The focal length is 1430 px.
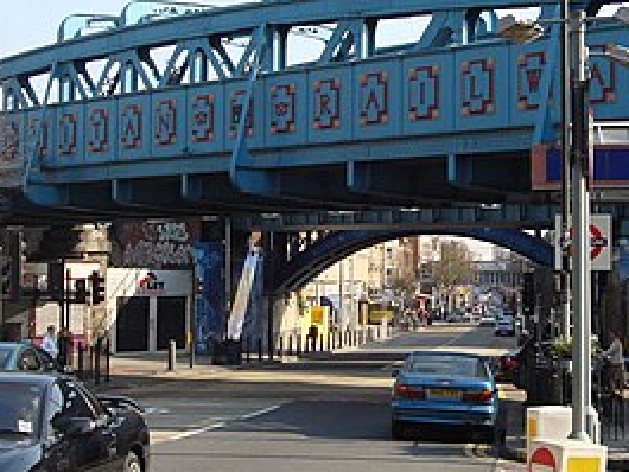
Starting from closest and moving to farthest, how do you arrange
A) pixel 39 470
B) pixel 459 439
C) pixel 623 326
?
1. pixel 39 470
2. pixel 459 439
3. pixel 623 326

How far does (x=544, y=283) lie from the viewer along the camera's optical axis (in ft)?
222

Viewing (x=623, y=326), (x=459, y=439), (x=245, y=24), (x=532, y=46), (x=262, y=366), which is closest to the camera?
(x=459, y=439)

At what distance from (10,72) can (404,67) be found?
63.1 ft

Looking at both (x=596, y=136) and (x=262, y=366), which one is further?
(x=262, y=366)

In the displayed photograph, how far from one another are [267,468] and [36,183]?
30.8 m

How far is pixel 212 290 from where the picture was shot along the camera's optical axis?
213 ft

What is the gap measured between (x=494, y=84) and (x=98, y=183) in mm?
19759

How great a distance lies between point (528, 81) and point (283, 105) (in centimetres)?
827

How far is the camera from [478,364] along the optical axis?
23652 mm

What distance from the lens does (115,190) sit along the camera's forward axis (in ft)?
147

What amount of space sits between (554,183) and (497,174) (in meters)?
10.1

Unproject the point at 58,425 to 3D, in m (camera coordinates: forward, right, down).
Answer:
(10.03, -1.78, 1.32)

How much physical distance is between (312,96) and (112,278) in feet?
99.2

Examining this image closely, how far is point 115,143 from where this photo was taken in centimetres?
4337

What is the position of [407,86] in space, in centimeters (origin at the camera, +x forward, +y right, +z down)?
(3452, 225, -364)

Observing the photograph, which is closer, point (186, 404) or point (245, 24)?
point (186, 404)

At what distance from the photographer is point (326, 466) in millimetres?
17952

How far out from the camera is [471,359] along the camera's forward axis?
2397cm

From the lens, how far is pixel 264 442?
847 inches

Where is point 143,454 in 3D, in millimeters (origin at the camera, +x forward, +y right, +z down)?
(12085, -1430, 1828)

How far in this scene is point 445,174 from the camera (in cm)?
3922

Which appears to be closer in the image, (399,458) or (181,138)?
(399,458)
